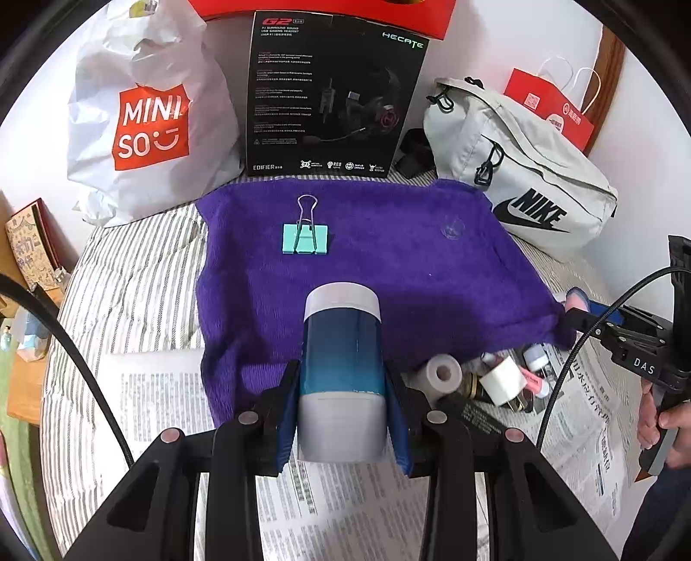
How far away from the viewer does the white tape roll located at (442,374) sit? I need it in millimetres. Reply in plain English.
The white tape roll located at (442,374) has a depth from the camera of 172mm.
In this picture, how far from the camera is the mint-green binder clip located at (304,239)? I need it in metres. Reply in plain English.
Looking through the camera, the mint-green binder clip located at (304,239) is about 0.240m away.
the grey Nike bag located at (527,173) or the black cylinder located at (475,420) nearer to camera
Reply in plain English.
Looking at the grey Nike bag located at (527,173) and the black cylinder located at (475,420), what sits nearer the lens is the black cylinder.
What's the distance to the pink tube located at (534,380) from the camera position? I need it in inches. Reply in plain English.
The pink tube located at (534,380) lies at roughly 7.6in from the camera.
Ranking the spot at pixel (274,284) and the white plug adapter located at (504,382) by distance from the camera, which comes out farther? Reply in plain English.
Checking the spot at pixel (274,284) against the white plug adapter located at (504,382), the farther from the camera turns out to be the spot at pixel (274,284).
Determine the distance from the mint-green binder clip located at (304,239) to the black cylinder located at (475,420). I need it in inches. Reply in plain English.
The Euclidean distance from the mint-green binder clip located at (304,239) to the black cylinder located at (475,420) measures 8.4in.
